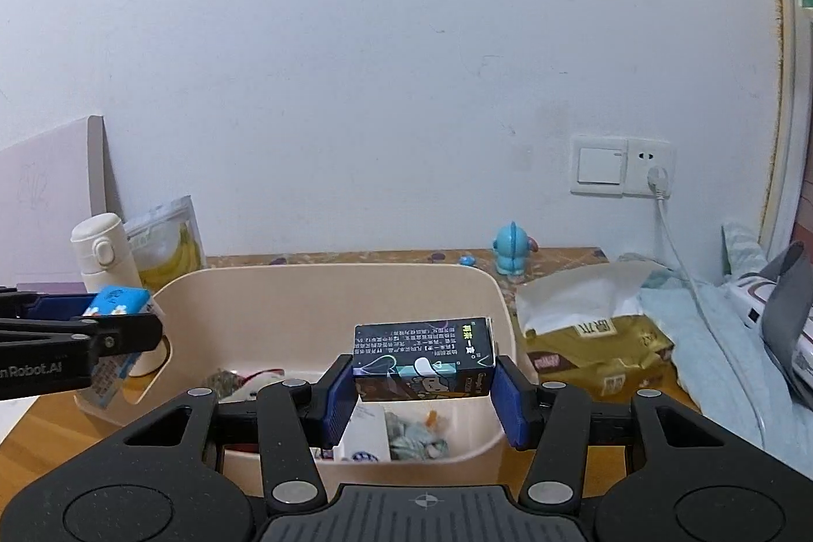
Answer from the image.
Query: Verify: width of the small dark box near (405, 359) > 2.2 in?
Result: No
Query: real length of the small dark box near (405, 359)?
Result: 1.8 in
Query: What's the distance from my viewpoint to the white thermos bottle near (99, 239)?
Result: 13.1 in
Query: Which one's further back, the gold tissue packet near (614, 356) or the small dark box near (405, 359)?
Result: The gold tissue packet
